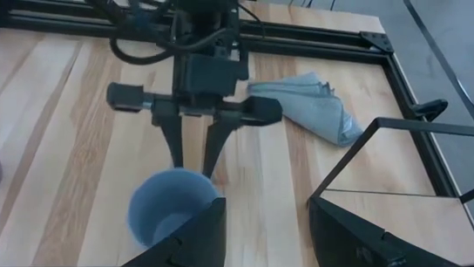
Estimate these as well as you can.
Distance, please: fingertips to the thin dark bar @ 464,196. Answer in cm. Format: JSON
Answer:
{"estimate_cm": 38.6}
